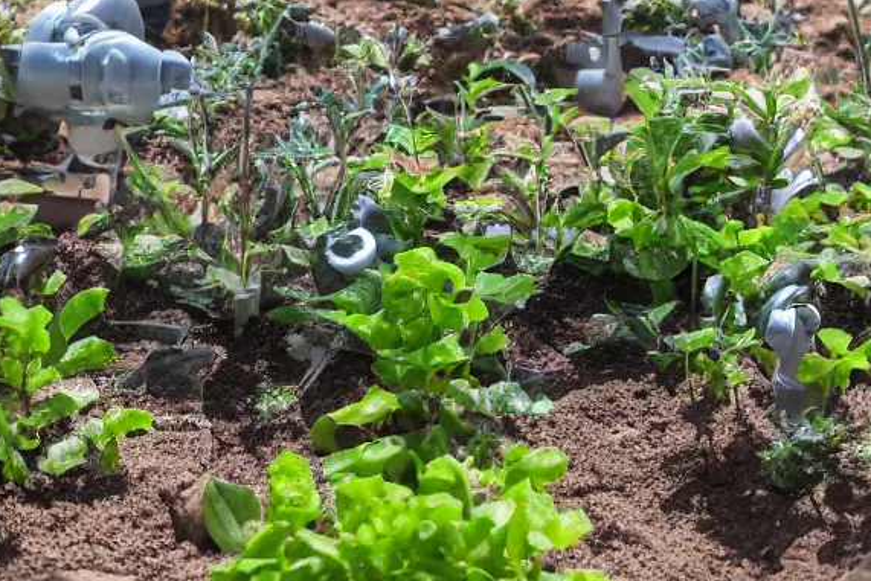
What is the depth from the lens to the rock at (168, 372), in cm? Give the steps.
Edges: (118, 387), (218, 351)
True span across the line of sight ≈ 19.6 cm
Span in pixels = √((218 − 118)² + (387 − 351)²) = 106 px
Focal length ≈ 1850 px
Depth = focal length × true span / span in pixels = 1850 × 19.6 / 106 = 342.1 cm
